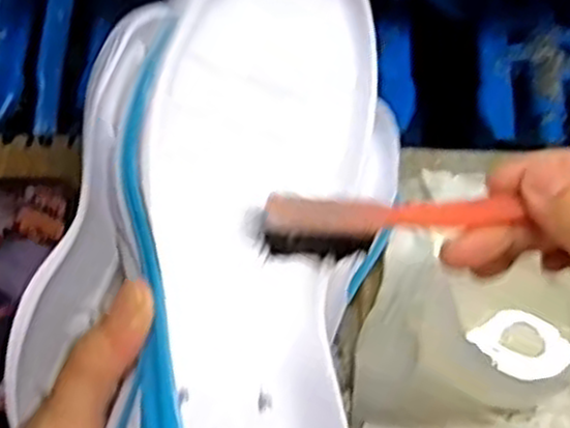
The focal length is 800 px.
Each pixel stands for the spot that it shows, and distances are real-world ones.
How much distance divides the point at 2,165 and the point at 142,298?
0.307 metres

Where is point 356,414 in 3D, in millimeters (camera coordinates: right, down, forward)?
(40, 111, 441)

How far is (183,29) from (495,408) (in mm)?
283

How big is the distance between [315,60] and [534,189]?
0.090 metres

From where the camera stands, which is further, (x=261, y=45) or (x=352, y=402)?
(x=352, y=402)

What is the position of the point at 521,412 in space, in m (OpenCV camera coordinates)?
(0.131, 0.110, 0.438)

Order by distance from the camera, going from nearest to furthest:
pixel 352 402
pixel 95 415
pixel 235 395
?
pixel 95 415, pixel 235 395, pixel 352 402

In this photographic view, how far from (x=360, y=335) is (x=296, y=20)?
226mm

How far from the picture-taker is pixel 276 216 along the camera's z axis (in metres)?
0.275

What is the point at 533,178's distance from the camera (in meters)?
0.273

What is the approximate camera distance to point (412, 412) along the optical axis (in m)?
0.438

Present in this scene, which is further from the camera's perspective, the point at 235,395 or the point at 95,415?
the point at 235,395

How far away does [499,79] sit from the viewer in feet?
1.915

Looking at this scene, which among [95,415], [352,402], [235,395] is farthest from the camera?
[352,402]

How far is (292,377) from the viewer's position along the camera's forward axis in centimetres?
27.0

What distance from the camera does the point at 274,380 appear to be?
0.884 feet

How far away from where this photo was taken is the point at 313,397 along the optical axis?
0.268 m

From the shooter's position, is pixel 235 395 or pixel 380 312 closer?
pixel 235 395

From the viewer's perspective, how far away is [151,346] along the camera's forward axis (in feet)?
0.764

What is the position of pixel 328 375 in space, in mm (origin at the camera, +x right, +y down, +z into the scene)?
(15, 55, 269)

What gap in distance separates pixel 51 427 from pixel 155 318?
0.044 meters

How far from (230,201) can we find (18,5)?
402 mm

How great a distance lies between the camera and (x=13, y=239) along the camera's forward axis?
0.474 meters
